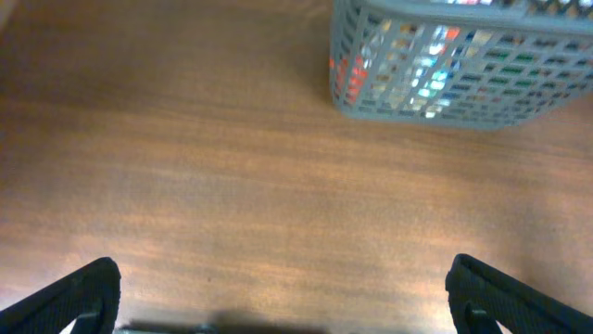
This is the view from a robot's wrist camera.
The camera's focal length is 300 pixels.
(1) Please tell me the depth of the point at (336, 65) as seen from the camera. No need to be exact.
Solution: Along the camera's viewing axis, the point at (336, 65) is 438 millimeters out.
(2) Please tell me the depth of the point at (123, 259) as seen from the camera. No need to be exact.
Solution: Along the camera's viewing axis, the point at (123, 259) is 428 millimeters out.
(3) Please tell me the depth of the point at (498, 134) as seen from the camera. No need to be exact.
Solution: Along the camera's viewing axis, the point at (498, 134) is 555 millimeters out.
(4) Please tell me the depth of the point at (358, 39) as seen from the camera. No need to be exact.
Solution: Along the camera's viewing axis, the point at (358, 39) is 344 millimeters out.
